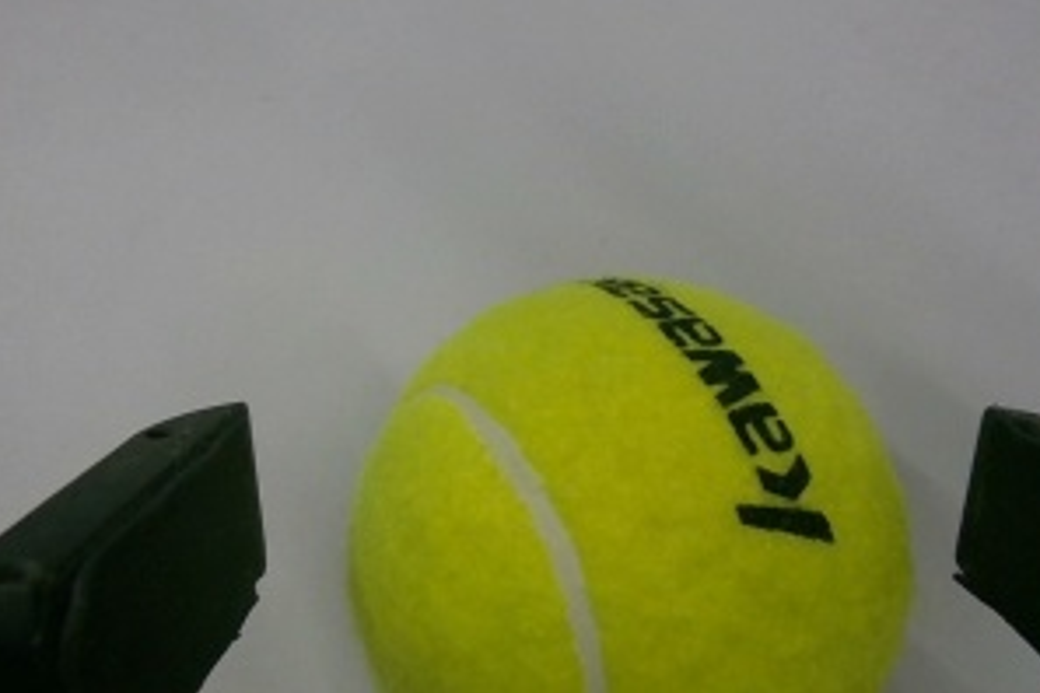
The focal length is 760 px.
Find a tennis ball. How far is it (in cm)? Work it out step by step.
Position in the image: (632, 568)
Edge pixels: (351, 542), (905, 542)
Size in pixels = 905 − 351 = 554 px
Physical size ≈ 5.3 cm
Depth = focal length × physical size ÷ size in pixels = 760 × 5.3 ÷ 554 = 7.3 cm
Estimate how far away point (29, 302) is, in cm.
15.2
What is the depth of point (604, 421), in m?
0.069
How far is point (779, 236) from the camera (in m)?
0.145
